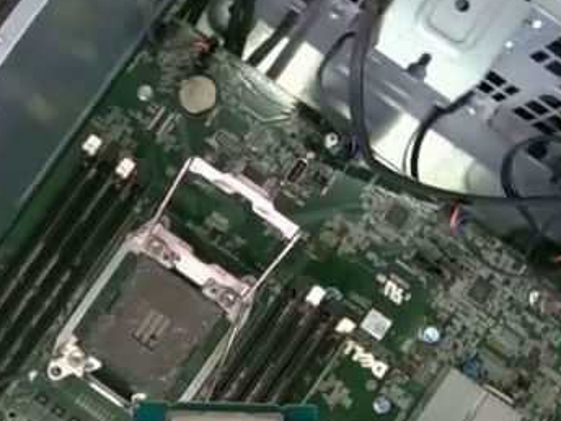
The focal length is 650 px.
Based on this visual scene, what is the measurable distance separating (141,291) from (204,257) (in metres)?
0.04

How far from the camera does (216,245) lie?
1.107ft

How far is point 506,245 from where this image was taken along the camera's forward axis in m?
0.36

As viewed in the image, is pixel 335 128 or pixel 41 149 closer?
pixel 41 149

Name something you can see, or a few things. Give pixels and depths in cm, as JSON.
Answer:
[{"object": "empty socket", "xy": [157, 320], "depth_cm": 32.7}]

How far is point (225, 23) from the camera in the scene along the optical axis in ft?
1.20

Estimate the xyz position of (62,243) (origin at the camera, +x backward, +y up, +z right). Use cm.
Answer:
(-32.4, -1.7, -11.3)

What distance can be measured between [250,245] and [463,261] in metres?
0.11

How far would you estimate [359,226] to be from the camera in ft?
1.15

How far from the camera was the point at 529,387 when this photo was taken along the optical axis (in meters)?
0.35

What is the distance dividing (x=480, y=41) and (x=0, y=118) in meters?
0.19

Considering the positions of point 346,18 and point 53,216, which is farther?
point 346,18

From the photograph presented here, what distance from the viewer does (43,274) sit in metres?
0.32

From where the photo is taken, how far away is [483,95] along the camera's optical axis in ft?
1.23

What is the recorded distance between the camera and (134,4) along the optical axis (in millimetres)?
297

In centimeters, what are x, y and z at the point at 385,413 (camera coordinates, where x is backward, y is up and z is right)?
(-34.2, -10.6, 5.4)

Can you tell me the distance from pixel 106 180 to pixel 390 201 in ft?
0.49

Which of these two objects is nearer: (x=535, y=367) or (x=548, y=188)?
(x=535, y=367)
